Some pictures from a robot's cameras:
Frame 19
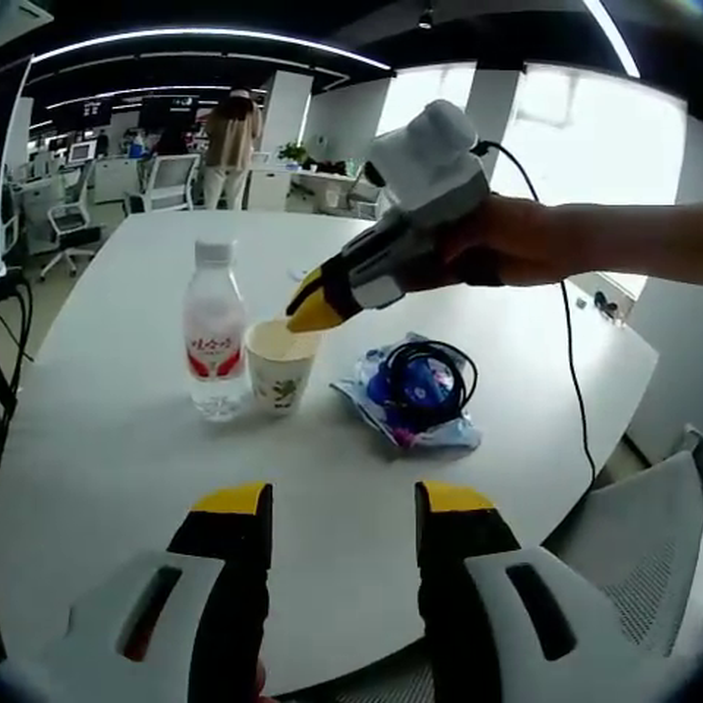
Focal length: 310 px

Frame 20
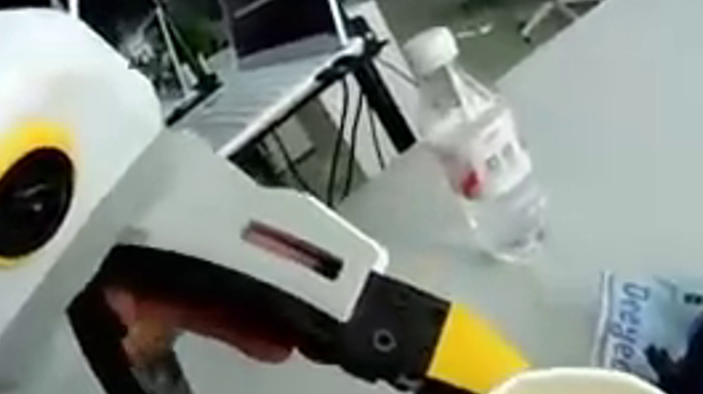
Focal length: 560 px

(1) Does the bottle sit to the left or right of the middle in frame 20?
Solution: right
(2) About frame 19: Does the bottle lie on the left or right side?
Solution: left
